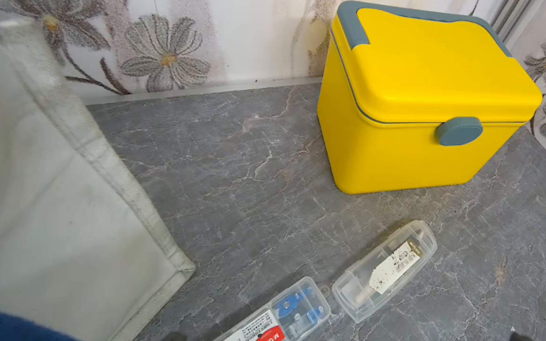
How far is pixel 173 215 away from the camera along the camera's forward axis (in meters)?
0.338

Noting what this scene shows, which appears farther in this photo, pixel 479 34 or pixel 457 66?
pixel 479 34

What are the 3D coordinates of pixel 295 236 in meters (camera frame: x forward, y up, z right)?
(0.335, -0.064, 0.026)

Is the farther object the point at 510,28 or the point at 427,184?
the point at 510,28

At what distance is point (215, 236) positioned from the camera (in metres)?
0.329

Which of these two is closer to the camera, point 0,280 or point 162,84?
point 0,280

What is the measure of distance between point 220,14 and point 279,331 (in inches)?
13.59

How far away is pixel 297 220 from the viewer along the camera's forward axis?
345 mm

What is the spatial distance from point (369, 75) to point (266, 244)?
182mm

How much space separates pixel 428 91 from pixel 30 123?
0.253 m

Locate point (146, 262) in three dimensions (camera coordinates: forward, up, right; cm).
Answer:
(25.9, -6.2, -8.7)

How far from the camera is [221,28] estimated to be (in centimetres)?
42.8

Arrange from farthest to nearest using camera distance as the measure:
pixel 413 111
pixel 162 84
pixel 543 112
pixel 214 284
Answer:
1. pixel 543 112
2. pixel 162 84
3. pixel 214 284
4. pixel 413 111

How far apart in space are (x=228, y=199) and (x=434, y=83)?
232 mm

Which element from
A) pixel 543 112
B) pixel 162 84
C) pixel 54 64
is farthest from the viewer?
pixel 543 112

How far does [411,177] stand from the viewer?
0.352 meters

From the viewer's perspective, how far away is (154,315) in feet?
0.944

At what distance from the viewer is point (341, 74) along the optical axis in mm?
317

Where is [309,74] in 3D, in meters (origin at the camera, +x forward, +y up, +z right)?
(0.508, 0.145, 0.061)

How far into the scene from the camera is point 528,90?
0.270m

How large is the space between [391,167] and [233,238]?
17.8 centimetres

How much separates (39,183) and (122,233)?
72mm

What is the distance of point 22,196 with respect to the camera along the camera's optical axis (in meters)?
0.151
